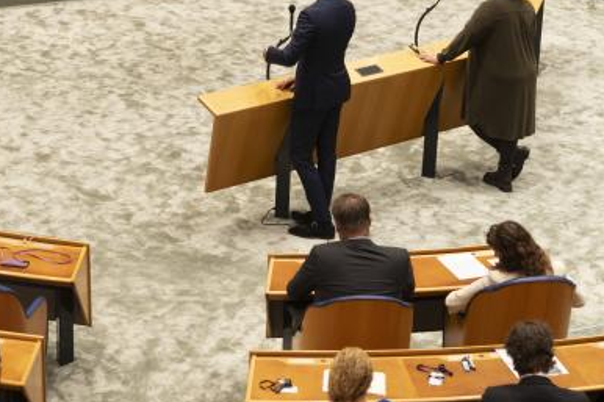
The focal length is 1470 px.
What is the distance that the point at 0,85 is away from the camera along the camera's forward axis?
1027 centimetres

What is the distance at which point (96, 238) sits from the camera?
825 cm

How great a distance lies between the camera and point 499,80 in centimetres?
880

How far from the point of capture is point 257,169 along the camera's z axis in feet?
27.6

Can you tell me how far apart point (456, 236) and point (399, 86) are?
102 cm

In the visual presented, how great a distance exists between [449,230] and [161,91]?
2.68 metres

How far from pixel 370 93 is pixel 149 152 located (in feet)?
5.03

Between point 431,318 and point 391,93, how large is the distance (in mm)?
2411

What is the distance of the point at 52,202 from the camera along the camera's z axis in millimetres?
8606

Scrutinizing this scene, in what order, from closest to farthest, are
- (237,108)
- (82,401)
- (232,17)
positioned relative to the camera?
(82,401) < (237,108) < (232,17)

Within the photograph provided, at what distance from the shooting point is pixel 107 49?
11072 mm

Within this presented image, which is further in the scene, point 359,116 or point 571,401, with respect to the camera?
point 359,116

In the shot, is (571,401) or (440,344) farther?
(440,344)

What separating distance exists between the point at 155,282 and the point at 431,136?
226 cm

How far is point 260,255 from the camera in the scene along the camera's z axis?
8201mm

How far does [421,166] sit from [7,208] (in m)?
2.65

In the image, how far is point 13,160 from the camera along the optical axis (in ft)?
29.9

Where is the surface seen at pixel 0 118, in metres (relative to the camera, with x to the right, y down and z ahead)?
(-2.01, -0.55, 9.70)

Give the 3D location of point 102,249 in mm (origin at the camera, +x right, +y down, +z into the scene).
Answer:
(-1110, 271, 8152)

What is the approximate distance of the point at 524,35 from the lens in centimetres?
880

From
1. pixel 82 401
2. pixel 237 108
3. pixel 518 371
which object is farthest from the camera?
pixel 237 108

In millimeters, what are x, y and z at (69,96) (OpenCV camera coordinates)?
(-1615, -728, 10131)

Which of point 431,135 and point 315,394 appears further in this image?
point 431,135
